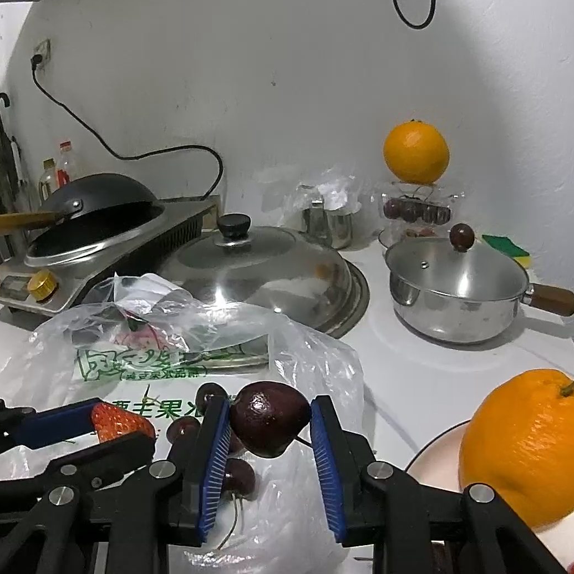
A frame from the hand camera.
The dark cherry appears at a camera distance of 11 centimetres.
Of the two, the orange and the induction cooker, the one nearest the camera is the orange.
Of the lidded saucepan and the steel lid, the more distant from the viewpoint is the steel lid.
